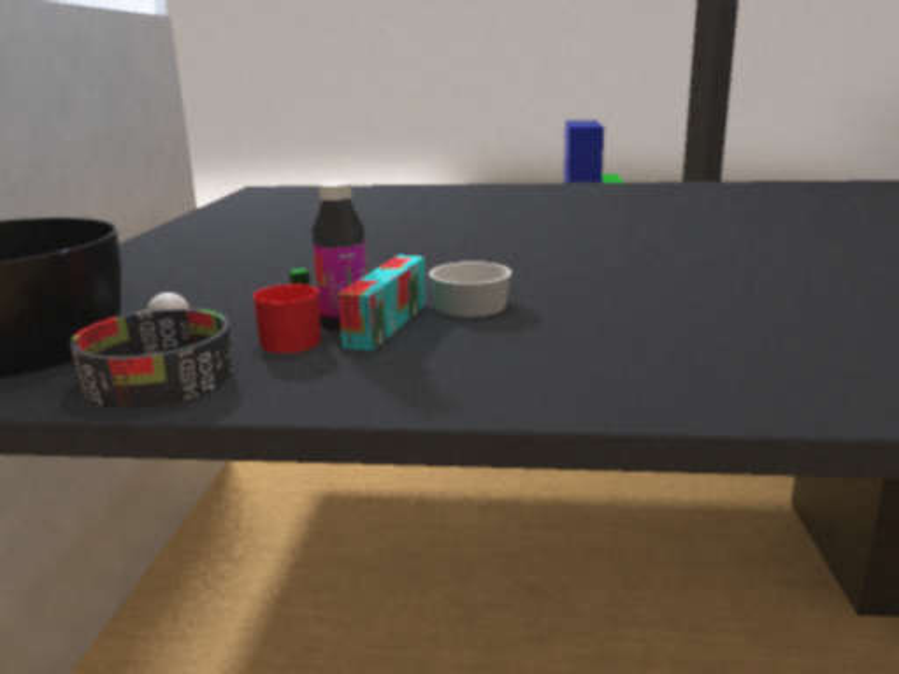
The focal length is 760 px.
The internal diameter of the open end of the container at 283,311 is 6 cm.
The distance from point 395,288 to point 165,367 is 23 cm.
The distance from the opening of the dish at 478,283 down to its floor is 3 cm.
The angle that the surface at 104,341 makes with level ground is 87 degrees.
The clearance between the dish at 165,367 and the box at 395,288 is 10 cm.
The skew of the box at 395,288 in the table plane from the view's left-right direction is 72 degrees.
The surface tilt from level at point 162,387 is 86 degrees.
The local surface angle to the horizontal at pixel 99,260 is 87 degrees.
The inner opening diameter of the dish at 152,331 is 11 cm.
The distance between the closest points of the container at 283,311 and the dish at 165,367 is 3 cm.
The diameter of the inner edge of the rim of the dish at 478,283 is 8 cm.
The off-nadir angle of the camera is 70 degrees.
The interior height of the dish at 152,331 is 4 cm.
